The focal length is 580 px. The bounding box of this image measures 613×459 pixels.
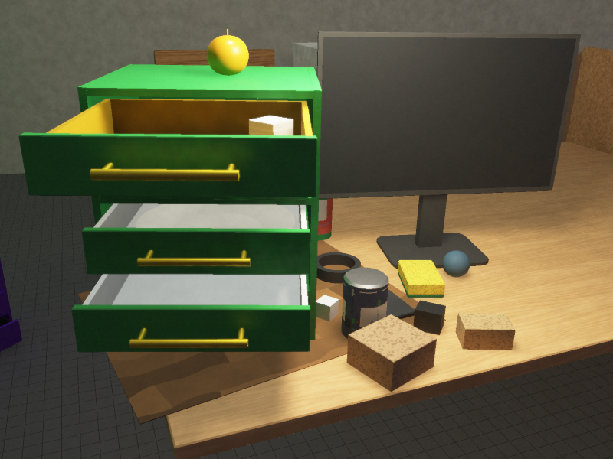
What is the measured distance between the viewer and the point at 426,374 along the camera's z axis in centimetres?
89.4

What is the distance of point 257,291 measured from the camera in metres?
0.931

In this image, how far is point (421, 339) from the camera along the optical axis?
888mm

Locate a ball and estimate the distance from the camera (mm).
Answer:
(456, 263), 1175 mm

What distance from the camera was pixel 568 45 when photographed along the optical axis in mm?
1187

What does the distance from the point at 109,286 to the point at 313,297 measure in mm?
316

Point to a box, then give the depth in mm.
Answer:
[391,352], 854 mm

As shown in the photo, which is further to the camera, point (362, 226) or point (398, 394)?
point (362, 226)

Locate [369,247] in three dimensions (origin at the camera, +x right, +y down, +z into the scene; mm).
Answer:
(146, 42, 1342)

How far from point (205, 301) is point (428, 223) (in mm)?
602

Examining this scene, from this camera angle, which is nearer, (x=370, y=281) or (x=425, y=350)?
(x=425, y=350)

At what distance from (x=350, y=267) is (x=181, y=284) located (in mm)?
413

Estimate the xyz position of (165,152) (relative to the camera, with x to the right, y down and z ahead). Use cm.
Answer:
(-14.7, -8.1, 60.8)

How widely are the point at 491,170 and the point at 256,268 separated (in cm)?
68.3

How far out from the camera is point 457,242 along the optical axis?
1351 millimetres

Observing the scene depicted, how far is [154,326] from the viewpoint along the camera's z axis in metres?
0.758

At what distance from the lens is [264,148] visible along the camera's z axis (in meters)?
0.609

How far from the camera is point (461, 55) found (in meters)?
1.161

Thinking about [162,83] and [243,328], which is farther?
[162,83]
